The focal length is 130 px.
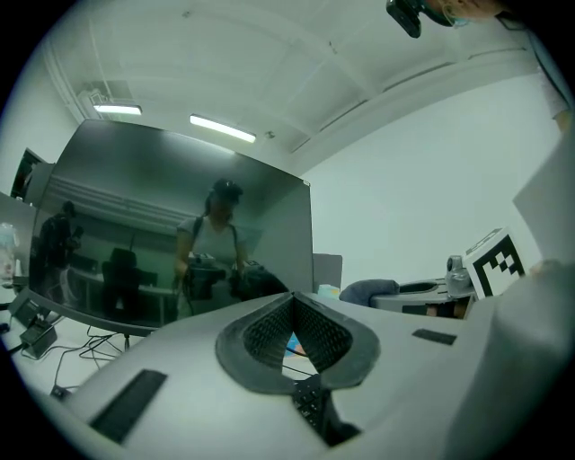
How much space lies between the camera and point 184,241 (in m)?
0.187

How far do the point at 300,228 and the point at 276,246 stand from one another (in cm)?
8.4

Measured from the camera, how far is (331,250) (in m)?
1.751

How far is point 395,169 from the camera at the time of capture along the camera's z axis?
45.05 inches

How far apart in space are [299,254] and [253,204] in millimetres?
156

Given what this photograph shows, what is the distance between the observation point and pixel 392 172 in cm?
117.9

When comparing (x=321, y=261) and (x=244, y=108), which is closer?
(x=321, y=261)

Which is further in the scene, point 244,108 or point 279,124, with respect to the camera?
point 279,124

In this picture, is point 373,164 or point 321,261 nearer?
point 321,261

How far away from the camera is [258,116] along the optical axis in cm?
230.7

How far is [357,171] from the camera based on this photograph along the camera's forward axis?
5.133 feet

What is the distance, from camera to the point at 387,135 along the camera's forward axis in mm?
1207

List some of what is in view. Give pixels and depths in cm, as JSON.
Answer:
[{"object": "monitor", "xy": [171, 243], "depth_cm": 17.4}]

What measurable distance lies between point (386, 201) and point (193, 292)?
160.5 centimetres

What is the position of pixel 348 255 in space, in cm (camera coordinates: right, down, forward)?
(70.3, 34.4, 152.9)

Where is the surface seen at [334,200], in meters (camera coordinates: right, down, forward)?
(0.635, -0.367, 1.830)

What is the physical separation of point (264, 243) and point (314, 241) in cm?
182.0

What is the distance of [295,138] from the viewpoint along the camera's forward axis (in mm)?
2989
